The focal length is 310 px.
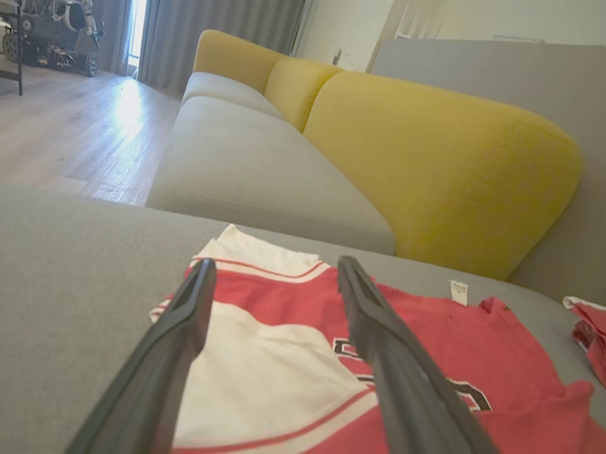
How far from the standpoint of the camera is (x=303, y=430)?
18.9 cm

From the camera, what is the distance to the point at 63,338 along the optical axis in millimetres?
192

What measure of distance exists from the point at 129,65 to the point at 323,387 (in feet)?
12.399

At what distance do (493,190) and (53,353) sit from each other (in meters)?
0.760

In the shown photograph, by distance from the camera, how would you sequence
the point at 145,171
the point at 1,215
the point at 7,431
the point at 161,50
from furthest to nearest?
the point at 161,50
the point at 145,171
the point at 1,215
the point at 7,431

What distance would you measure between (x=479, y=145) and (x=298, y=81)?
141.8cm

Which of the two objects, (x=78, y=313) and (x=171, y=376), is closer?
(x=171, y=376)

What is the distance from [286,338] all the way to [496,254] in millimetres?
715

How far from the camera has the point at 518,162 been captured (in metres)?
0.653

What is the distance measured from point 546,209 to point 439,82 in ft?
2.491

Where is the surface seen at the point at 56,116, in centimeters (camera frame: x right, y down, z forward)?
(-130.1, -58.8, 151.1)

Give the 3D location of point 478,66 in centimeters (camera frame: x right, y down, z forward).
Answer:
(60.0, -55.1, 111.4)

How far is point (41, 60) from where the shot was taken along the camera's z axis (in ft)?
7.534

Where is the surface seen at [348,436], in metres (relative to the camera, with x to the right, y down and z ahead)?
(0.029, 0.135, 0.195)

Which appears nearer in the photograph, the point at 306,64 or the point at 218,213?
the point at 218,213

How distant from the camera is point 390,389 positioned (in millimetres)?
68

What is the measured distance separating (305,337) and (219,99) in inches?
59.73

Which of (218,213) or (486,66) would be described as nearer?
(218,213)

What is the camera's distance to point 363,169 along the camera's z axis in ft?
3.381

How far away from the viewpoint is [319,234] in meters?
0.655

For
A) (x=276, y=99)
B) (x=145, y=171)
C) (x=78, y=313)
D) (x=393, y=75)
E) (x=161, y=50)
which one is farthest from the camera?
(x=161, y=50)

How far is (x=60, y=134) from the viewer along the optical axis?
1.345 meters

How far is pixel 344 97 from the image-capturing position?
127.2cm
